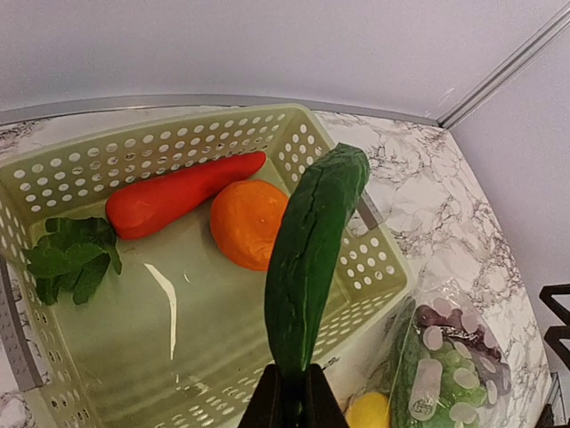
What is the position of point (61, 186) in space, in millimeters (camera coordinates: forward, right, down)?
(188, -179, -26)

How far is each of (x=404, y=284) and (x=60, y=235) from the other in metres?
0.29

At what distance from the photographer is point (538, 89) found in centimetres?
48.3

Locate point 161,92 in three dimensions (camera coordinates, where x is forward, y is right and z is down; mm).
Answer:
(333, -163, -161)

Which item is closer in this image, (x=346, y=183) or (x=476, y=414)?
(x=346, y=183)

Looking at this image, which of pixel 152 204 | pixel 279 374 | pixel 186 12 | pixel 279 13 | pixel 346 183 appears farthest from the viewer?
pixel 279 13

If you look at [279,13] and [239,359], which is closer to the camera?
[239,359]

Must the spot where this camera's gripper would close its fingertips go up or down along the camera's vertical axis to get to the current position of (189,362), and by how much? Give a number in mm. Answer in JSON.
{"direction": "down", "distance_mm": 62}

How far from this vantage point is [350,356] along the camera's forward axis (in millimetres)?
284

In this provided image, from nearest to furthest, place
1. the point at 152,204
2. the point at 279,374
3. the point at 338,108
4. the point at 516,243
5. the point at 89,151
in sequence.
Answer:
the point at 279,374
the point at 89,151
the point at 152,204
the point at 338,108
the point at 516,243

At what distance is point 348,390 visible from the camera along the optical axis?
26.5 cm

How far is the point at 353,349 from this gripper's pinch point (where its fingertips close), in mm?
221

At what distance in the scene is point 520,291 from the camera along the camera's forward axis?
524 millimetres

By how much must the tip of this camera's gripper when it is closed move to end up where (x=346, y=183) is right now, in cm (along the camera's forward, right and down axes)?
(2.1, 2.0, -6.7)

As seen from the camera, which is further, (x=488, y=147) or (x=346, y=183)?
(x=488, y=147)

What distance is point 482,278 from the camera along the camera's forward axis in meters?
0.46

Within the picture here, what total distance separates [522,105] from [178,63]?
2.353ft

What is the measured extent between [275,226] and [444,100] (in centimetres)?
59.1

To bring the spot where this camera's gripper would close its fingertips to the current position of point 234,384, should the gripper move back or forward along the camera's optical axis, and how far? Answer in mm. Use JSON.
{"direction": "forward", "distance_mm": 116}

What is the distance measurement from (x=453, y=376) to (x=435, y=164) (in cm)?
42.6

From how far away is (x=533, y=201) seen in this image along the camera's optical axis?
543 millimetres

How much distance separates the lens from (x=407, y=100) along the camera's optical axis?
559 mm

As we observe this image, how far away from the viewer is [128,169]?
0.23 m

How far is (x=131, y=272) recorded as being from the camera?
22.5 centimetres

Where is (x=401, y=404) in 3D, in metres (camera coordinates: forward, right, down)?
(0.215, 0.096, 0.159)

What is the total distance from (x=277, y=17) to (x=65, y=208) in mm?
302

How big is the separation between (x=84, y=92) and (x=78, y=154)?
16.8 cm
